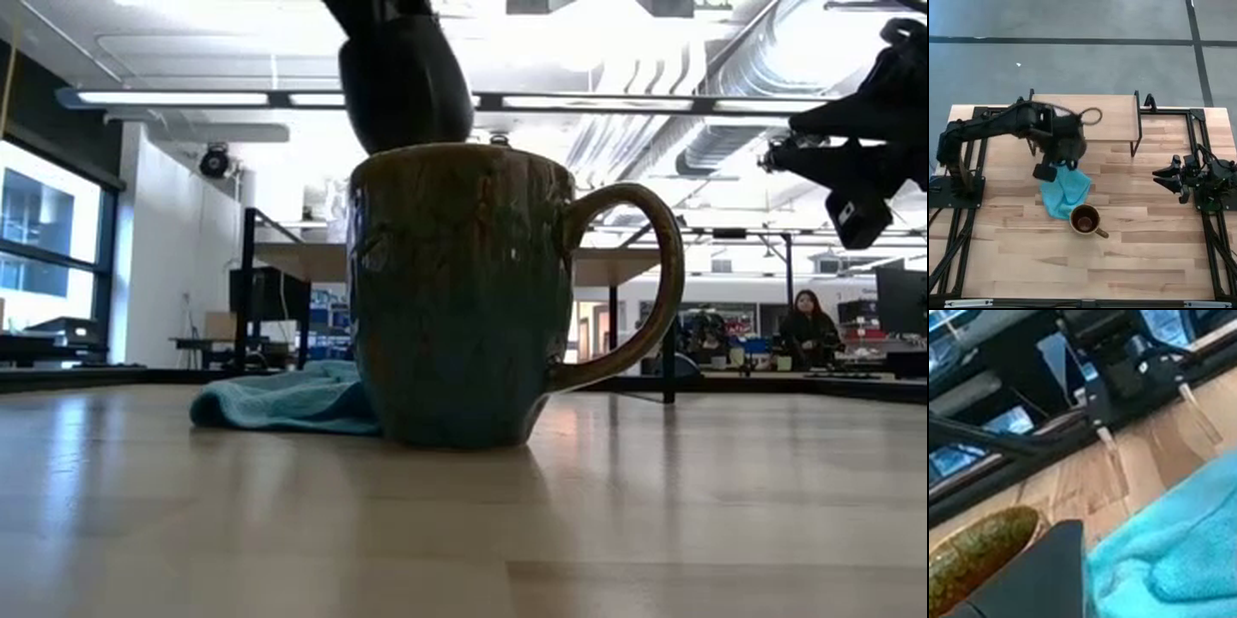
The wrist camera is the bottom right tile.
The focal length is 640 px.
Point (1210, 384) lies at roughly 74.2 cm from the camera.
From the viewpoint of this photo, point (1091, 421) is 77.4 cm away.
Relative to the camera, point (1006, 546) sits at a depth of 39.3 cm.
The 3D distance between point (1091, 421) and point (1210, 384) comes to 14.8 cm.
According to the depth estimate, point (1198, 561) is 41.7 cm from the camera.
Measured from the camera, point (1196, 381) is 75.9 cm away.
